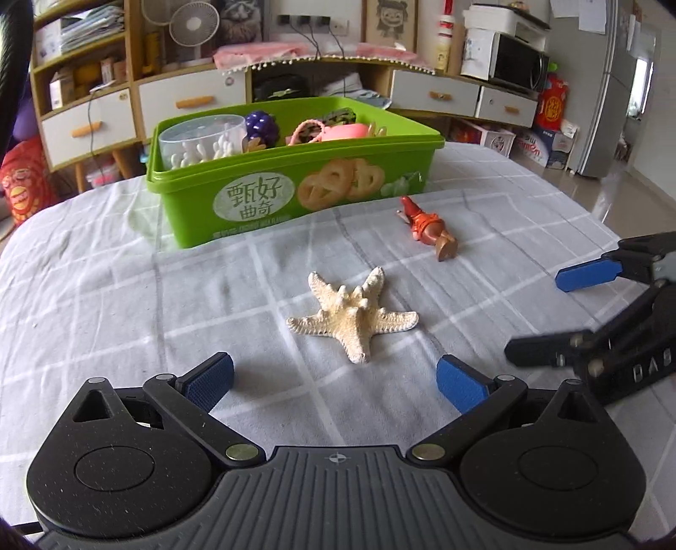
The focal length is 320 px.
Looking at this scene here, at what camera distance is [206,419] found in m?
0.07

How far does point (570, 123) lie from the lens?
136.3 cm

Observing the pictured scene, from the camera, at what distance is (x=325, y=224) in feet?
0.78

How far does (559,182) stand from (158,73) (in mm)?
2000

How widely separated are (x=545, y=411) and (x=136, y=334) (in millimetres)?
200

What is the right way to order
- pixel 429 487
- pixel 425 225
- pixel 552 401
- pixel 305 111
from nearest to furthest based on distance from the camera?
pixel 429 487, pixel 552 401, pixel 425 225, pixel 305 111

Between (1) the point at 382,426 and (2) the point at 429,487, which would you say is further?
(1) the point at 382,426

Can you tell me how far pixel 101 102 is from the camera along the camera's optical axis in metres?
0.68

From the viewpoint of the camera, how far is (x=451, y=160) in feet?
1.33

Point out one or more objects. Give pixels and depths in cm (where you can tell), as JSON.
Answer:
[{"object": "starfish", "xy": [353, 312], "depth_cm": 16.3}, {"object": "bin", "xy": [262, 198], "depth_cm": 21.9}, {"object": "clear tub", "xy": [203, 139]}, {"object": "table", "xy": [127, 295], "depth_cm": 18.3}]

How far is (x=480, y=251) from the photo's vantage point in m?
0.24

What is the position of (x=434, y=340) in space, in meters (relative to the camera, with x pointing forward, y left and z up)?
(0.168, -0.054, -0.030)

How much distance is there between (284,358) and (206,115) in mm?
309

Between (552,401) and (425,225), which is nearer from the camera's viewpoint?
(552,401)

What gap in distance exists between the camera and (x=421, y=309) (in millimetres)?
186

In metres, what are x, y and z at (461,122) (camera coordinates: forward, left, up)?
(1.433, -0.664, 0.870)

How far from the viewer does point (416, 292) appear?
19.6cm

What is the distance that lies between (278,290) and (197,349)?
62mm
